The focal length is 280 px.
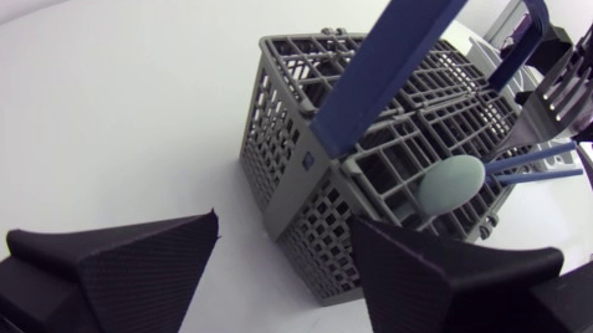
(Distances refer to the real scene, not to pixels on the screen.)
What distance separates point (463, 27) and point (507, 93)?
0.459 metres

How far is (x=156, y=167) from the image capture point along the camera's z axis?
0.694ft

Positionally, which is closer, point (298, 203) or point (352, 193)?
point (352, 193)

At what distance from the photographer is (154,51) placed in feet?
0.914

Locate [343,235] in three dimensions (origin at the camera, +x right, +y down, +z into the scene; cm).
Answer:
(2.1, 3.2, 12.5)

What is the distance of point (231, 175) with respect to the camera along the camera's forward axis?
23.0 centimetres

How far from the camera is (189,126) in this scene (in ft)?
0.794

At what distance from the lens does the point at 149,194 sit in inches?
7.82

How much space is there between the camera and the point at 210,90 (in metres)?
0.272

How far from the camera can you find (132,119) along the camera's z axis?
0.226 meters

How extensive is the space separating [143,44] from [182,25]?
6.3 centimetres

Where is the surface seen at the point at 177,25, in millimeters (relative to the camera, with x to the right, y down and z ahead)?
(-159, -183, 314)

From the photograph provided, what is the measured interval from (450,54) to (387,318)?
0.234 metres

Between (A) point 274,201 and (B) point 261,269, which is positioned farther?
(B) point 261,269

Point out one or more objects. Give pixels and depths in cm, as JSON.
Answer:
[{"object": "basket", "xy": [327, 157], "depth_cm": 10.7}]

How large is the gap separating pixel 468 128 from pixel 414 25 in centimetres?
12.1

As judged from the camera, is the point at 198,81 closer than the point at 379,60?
No

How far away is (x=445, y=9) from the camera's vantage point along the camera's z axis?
60 mm
